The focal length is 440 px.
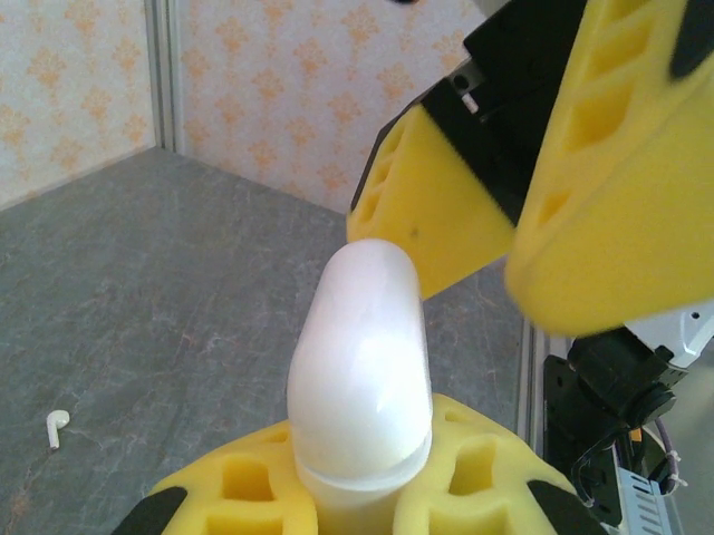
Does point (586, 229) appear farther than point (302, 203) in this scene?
No

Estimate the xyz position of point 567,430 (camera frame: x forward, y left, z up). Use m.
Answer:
(0.458, -0.227, -0.171)

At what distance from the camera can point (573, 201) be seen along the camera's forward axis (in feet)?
0.203

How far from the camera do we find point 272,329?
1.685 ft

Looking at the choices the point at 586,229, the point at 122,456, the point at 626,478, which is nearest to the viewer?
the point at 586,229

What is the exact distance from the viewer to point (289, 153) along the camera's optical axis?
2.594 ft

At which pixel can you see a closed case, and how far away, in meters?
[363,368], 0.058 meters

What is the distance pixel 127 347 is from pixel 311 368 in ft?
1.506

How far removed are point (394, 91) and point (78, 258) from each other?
0.500 metres

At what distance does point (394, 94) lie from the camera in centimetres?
67.5

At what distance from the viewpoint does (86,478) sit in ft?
1.140

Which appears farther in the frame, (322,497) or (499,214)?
(499,214)

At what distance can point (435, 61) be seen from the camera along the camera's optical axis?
2.071ft

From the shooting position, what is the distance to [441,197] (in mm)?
133

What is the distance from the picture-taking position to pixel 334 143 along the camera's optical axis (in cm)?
75.1

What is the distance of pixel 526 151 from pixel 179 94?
0.804 metres

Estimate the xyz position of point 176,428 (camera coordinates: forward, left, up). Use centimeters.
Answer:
(39.5, 15.8, -14.5)

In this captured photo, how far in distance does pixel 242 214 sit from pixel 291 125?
190 millimetres
